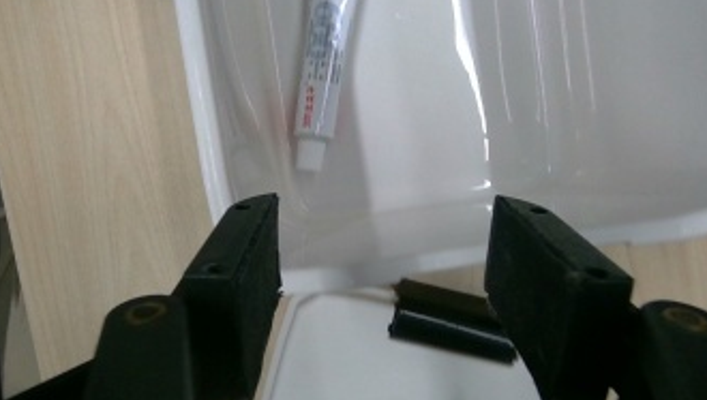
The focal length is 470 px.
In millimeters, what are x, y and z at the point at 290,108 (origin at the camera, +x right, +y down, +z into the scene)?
(-36, -52, 263)

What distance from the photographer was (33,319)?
263 mm

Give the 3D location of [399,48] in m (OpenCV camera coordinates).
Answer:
(0.026, -0.087, 0.266)

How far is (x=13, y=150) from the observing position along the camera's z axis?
257 mm

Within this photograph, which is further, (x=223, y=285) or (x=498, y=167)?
(x=498, y=167)

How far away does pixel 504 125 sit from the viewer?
10.74 inches

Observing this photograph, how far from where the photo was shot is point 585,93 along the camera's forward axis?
275 mm

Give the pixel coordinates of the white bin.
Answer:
(635,99)

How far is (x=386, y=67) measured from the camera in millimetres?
266

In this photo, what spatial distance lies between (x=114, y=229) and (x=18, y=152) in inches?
2.75

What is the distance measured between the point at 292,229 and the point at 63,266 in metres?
0.14

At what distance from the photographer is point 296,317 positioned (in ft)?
0.83

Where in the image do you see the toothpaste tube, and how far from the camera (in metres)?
(331, 43), 0.261 metres

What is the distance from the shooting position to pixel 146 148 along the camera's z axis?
262 millimetres

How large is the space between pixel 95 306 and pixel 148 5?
0.18 m

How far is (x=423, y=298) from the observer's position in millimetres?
257

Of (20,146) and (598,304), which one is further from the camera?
(20,146)

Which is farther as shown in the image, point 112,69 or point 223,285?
point 112,69

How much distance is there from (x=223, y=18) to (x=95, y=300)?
0.18 metres
